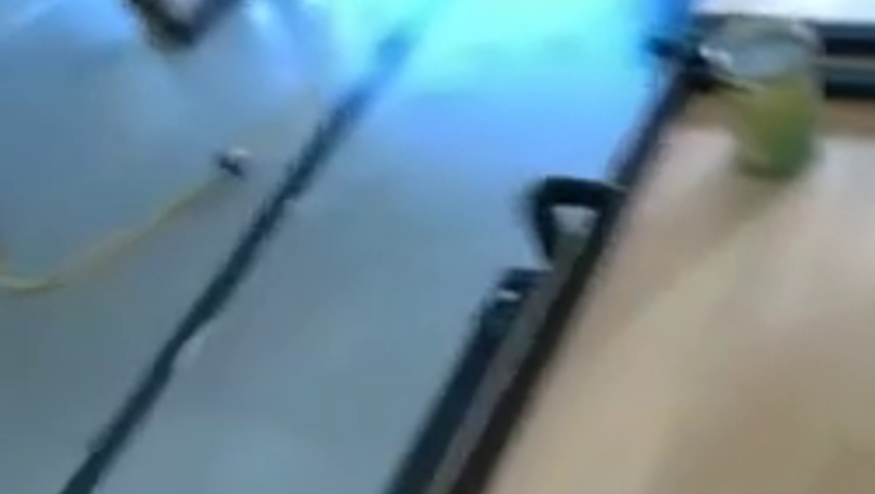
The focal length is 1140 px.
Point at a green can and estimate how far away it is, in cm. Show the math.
Pixel: (761, 54)
Edge pixels: (757, 17), (768, 178)
Span in the image = √((768 - 757)² + (178 - 17)²) = 161 px
Physical span ≈ 11.6 cm
Depth = focal length · physical span / span in the image = 1140 · 11.6 / 161 = 82.1 cm
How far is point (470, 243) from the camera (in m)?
2.203
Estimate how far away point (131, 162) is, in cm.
271.4
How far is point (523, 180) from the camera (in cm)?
229.7
